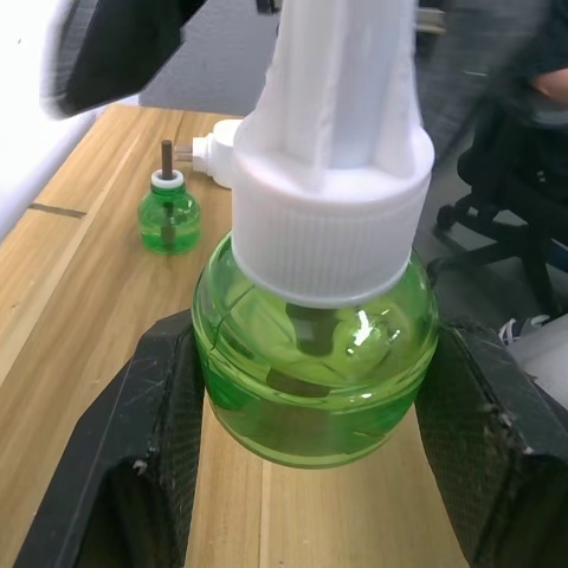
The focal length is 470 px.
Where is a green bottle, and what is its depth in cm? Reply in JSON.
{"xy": [169, 212], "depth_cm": 30.6}
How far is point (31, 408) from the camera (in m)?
0.236
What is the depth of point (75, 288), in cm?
30.5
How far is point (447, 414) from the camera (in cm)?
7.4
